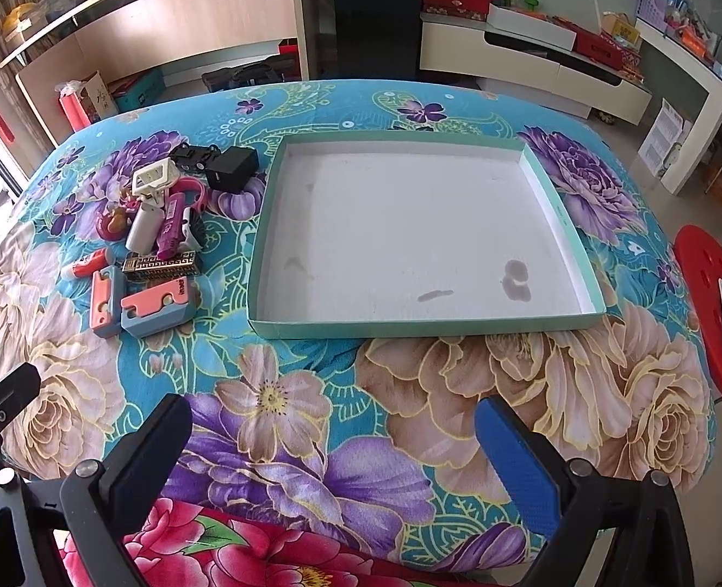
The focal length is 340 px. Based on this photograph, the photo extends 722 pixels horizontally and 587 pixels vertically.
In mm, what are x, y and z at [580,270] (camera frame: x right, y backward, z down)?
(209, -267, -23)

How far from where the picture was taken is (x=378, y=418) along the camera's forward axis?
0.716 feet

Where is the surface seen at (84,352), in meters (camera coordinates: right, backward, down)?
(-0.258, -0.230, 0.055)

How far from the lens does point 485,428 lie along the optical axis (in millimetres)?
101

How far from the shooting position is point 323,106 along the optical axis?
0.410m

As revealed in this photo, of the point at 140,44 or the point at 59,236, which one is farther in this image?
the point at 140,44

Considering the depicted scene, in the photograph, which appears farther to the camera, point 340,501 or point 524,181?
point 524,181

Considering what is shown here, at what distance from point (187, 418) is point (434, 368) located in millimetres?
182

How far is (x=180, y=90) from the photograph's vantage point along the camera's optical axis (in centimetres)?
135.2

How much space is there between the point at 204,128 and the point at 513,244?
1.393 feet

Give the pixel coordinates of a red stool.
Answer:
(713, 286)

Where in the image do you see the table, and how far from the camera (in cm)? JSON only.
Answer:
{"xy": [442, 389], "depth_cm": 22.9}

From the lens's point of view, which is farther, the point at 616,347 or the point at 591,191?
the point at 591,191

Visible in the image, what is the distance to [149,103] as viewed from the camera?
4.191 ft

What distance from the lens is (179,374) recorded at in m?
0.228

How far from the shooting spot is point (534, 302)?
0.869 ft

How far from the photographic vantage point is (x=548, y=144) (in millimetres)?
386

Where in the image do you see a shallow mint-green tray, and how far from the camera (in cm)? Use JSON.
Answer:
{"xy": [420, 327], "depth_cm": 23.5}

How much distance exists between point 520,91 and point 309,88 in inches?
52.72

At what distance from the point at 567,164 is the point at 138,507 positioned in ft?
1.690
